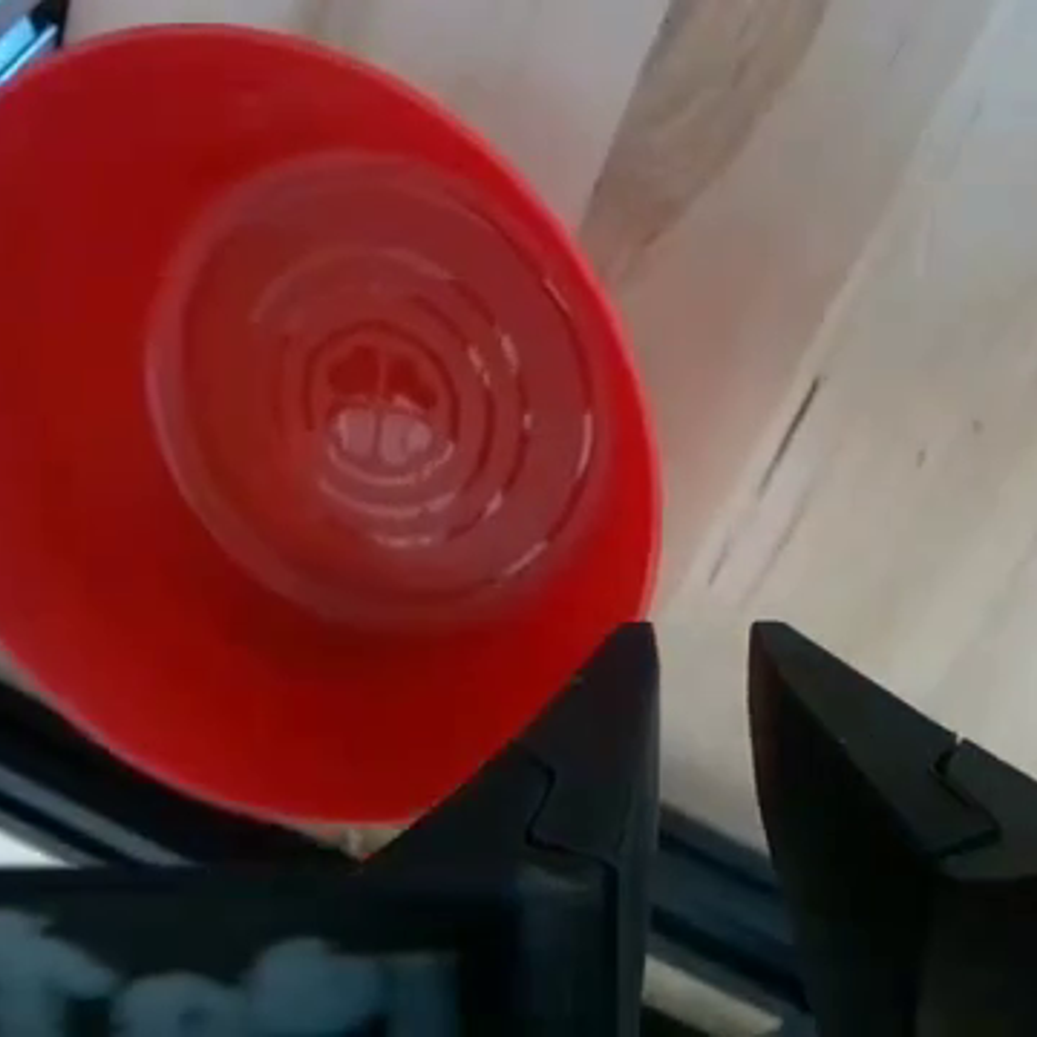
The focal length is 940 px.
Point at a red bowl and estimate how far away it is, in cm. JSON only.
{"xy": [272, 436], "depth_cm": 17.7}
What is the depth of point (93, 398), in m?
0.17
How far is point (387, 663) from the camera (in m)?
0.18
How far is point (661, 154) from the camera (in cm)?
15.2
